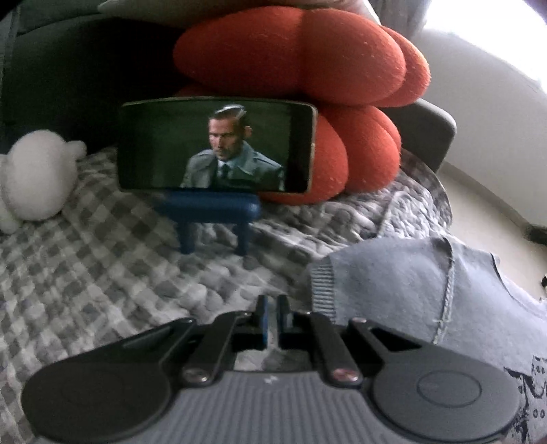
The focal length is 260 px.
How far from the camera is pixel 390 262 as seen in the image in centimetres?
21.0

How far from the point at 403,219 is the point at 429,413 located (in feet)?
0.973

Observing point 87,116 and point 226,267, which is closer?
point 226,267

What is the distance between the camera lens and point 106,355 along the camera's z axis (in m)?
0.064

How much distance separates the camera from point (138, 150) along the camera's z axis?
0.182 m

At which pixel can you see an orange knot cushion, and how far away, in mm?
(308, 85), 234 mm

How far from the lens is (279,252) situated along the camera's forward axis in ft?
0.759

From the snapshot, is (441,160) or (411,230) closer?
(411,230)

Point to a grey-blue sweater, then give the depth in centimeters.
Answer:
[403,283], 19.7 centimeters

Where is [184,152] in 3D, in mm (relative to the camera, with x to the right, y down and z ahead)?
(-68, -70, 188)

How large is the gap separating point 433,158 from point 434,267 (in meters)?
0.314

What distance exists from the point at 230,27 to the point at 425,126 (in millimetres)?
393

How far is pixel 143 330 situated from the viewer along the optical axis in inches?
6.70

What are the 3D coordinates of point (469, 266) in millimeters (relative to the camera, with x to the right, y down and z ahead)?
(223, 28, 222)

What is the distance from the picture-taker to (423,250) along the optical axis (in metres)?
0.236

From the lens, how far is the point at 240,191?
20.3 cm

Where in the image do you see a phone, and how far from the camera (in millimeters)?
(215,147), 189 millimeters

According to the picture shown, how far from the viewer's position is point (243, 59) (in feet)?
0.662

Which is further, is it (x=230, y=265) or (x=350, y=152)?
(x=350, y=152)

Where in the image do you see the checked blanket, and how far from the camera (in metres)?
(85,273), 0.195 metres

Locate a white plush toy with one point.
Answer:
[38, 178]

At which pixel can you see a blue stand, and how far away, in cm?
[212,212], 19.7 cm

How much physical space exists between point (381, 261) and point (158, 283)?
19.2cm
